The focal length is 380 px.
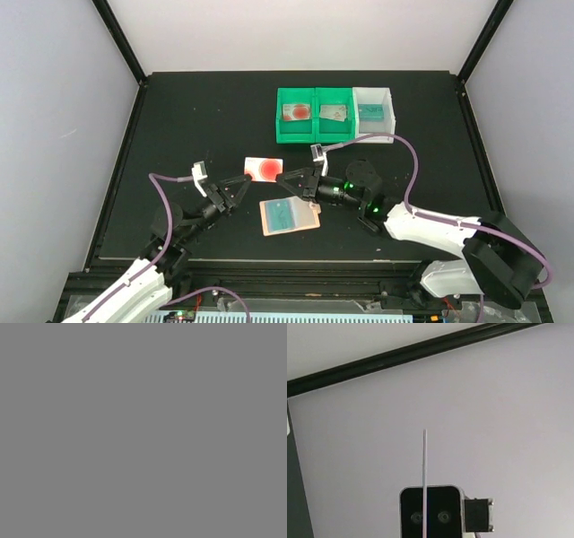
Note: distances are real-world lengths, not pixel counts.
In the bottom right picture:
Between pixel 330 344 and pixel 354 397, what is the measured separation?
135mm

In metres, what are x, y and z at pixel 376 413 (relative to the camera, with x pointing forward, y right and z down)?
(0.921, -0.131, -0.039)

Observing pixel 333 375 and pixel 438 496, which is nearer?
pixel 438 496

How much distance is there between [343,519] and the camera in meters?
0.819

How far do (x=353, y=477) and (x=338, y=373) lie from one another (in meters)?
0.268

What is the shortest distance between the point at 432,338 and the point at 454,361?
0.077 m

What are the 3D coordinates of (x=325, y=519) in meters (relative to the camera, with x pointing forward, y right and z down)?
(0.820, -0.235, 0.198)

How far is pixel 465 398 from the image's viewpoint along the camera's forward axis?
3.032 ft

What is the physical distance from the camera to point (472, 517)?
0.799 ft

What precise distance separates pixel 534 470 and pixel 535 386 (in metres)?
0.211

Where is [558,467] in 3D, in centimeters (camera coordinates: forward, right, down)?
(84.3, 28.7, 8.3)

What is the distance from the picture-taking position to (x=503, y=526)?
797 mm

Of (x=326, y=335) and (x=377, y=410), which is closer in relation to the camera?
(x=326, y=335)

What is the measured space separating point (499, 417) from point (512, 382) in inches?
3.94

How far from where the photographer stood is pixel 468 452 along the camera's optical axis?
86.9 centimetres

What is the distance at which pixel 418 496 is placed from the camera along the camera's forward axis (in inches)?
9.64

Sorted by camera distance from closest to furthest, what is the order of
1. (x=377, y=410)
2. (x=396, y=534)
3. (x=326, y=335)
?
(x=396, y=534)
(x=326, y=335)
(x=377, y=410)

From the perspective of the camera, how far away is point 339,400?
3.095ft

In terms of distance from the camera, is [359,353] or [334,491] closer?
[334,491]

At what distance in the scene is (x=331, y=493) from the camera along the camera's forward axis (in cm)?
84.5

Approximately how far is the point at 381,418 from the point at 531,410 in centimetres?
35.6

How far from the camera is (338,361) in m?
0.949

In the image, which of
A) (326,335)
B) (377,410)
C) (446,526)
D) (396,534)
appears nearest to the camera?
(446,526)
